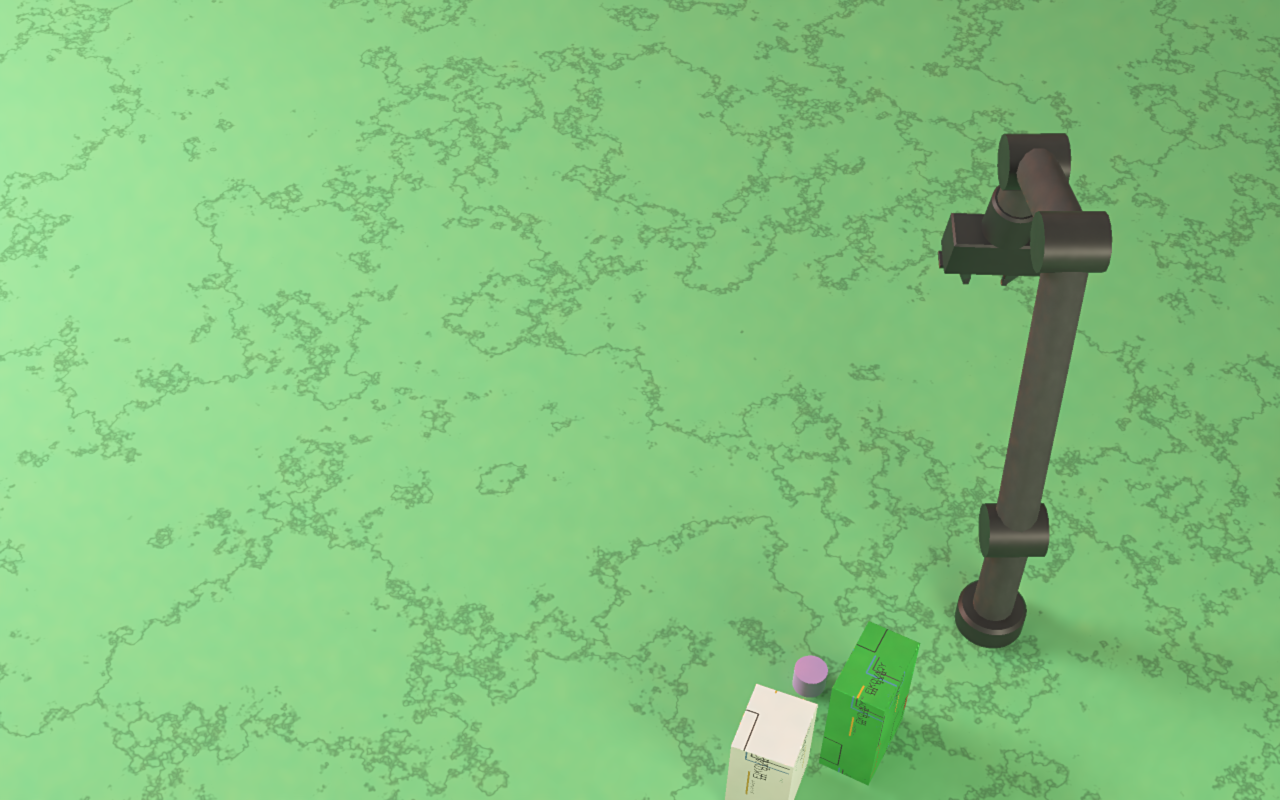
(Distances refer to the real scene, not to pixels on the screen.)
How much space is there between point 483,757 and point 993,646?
589 millimetres

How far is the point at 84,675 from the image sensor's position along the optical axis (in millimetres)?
2251

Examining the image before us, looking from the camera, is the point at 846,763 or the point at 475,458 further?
the point at 475,458

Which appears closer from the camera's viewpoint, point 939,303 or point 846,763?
point 846,763

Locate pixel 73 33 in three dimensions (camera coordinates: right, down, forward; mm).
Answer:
(-828, -536, 2967)

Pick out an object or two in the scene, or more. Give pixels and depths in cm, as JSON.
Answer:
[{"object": "cylinder", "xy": [810, 676], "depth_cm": 224.2}]

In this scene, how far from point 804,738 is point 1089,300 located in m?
0.865

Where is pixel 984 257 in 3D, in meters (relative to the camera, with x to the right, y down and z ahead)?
(0.382, -0.158, 2.248)

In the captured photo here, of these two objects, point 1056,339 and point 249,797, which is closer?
point 1056,339

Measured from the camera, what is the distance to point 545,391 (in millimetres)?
2541

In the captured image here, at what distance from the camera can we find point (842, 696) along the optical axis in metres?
2.091

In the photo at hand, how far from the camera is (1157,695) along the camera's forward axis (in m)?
2.272

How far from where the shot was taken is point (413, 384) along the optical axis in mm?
2542

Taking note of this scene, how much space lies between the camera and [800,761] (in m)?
2.115

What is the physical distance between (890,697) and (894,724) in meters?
0.119

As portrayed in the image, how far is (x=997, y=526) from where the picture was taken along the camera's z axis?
2169 mm

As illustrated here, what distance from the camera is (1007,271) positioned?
89.52 inches

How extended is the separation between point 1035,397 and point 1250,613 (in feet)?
1.631
